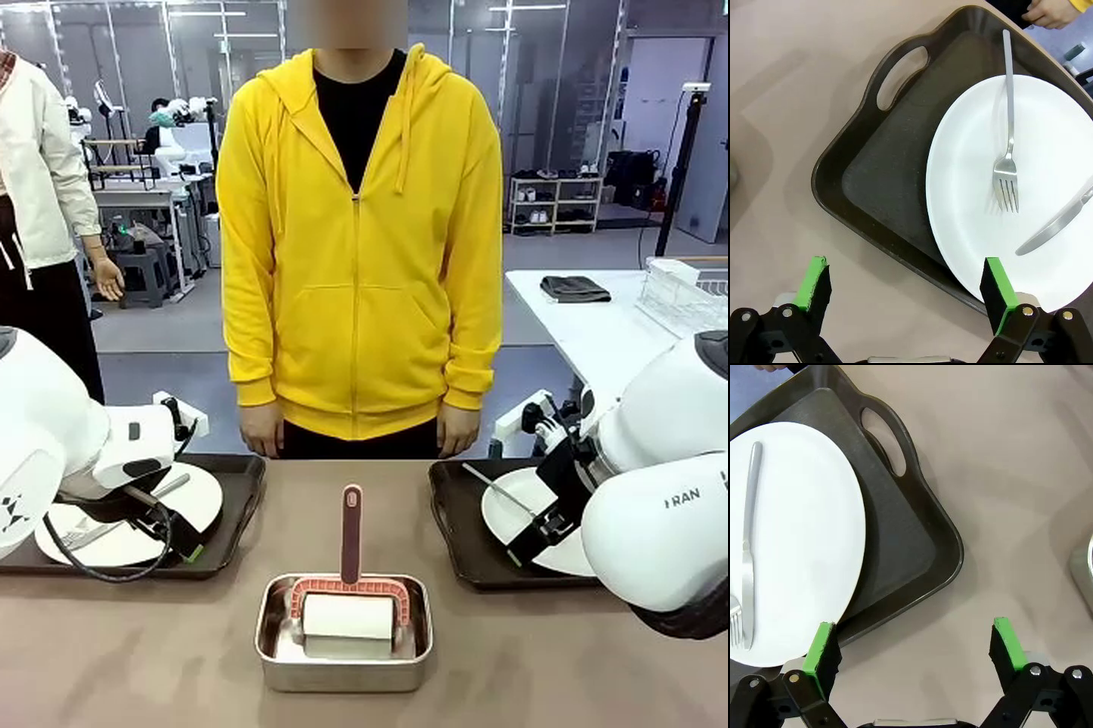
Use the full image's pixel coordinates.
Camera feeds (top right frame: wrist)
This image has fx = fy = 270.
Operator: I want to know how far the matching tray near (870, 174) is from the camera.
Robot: That's 24.4 centimetres.
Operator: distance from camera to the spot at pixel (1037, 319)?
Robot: The depth is 8.9 centimetres.
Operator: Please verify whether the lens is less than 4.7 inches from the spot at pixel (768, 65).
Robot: no
